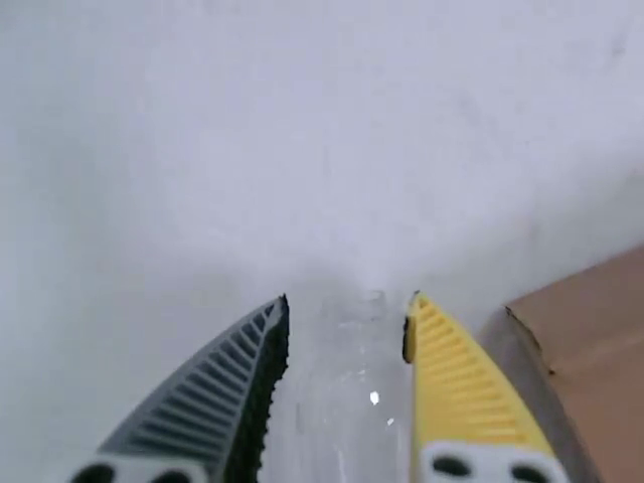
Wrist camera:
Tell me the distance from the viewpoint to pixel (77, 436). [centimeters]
Approx. 18.6 cm

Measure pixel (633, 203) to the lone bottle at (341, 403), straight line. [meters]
Approx. 0.117 m

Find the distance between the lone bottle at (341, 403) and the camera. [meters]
Approx. 0.163 m

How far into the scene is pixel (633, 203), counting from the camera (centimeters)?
Approx. 14.5 cm

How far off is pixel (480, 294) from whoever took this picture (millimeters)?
Approx. 151 mm

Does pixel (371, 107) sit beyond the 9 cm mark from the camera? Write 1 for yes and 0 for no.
1

